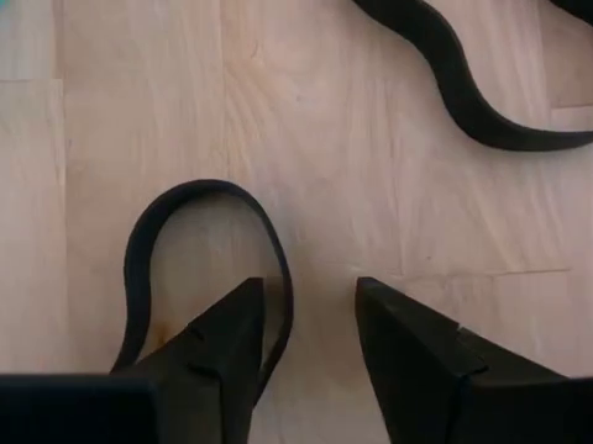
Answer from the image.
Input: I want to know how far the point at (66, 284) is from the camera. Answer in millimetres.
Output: 104
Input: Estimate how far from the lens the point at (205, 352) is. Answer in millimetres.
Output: 64
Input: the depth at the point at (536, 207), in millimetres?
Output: 114
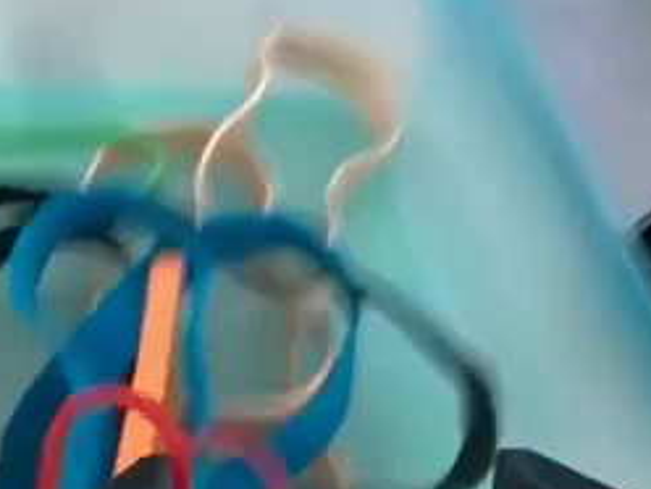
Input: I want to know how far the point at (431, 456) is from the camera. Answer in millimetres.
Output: 232
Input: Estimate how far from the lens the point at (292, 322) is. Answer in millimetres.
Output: 222
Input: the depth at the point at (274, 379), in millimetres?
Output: 211
